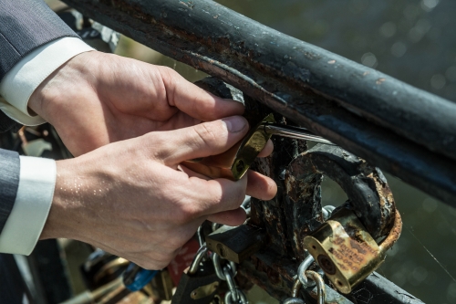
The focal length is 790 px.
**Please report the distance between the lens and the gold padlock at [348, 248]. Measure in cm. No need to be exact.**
It's 43 cm away.

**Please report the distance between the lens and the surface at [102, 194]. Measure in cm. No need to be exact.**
It's 48 cm away.

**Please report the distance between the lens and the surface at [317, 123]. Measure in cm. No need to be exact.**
It's 42 cm away.

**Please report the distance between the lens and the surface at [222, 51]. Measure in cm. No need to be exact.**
It's 48 cm away.

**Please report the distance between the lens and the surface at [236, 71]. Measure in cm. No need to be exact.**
It's 47 cm away.

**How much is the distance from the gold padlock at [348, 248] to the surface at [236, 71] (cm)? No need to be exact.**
Approximately 12 cm.

